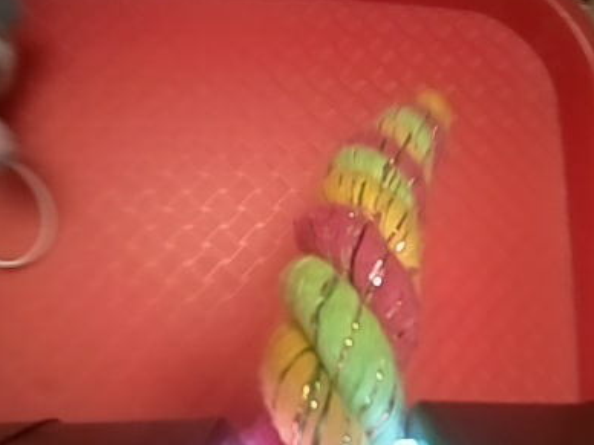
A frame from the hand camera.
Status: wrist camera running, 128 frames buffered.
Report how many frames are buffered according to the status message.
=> The status message says 128 frames are buffered.
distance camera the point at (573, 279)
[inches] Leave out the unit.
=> 7.3
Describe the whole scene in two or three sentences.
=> A twisted, tapering object with yellow, green and pink stripes and shiny threads lies on a red tray with a woven-looking texture. Part of a pale object with a thin ring shows at the left edge. The gripper's dark jaws are at the bottom, with coloured light glowing near them.
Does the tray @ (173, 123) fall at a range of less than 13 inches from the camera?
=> yes
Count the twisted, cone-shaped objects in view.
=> There is one twisted, cone-shaped object.
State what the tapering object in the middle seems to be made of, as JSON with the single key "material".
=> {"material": "fabric"}
